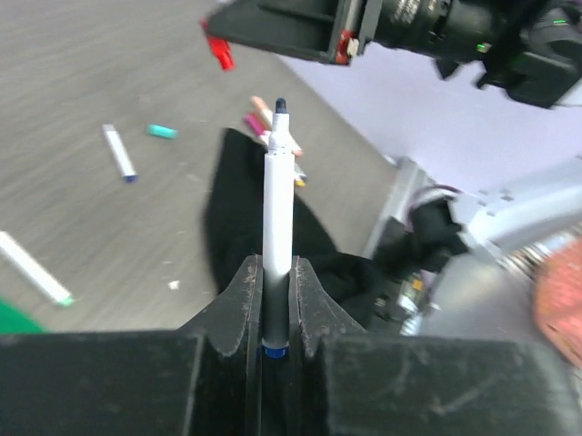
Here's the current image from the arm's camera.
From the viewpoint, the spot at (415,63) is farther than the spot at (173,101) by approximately 16.3 cm.
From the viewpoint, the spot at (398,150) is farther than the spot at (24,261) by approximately 49.7 cm.
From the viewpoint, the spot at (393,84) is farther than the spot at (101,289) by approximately 37.8 cm.
